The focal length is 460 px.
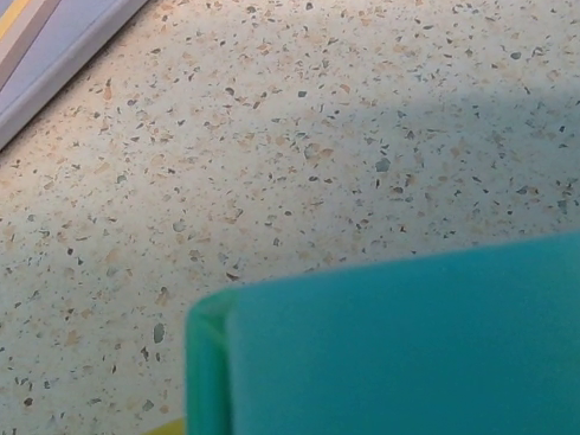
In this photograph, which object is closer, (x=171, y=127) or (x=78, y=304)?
(x=78, y=304)

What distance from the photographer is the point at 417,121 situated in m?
0.153

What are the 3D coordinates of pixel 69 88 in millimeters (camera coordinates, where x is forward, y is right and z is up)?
(174, -82, 48)

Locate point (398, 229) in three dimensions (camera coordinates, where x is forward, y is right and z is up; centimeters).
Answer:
(13.8, 3.3, -0.4)

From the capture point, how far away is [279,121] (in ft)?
0.520

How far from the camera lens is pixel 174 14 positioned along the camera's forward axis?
0.602 feet

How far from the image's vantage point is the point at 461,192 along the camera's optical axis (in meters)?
0.141

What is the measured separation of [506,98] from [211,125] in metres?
0.099

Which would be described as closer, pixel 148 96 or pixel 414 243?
pixel 414 243

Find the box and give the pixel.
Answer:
(450,385)

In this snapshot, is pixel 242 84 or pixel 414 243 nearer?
pixel 414 243

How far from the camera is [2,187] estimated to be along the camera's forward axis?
0.159 meters

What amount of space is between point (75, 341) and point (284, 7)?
139 mm

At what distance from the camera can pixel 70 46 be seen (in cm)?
16.1

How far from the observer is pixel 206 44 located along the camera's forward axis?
0.577 ft

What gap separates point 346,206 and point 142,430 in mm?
86

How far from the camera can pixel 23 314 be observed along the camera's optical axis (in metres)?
0.140

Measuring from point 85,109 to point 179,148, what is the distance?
0.135ft
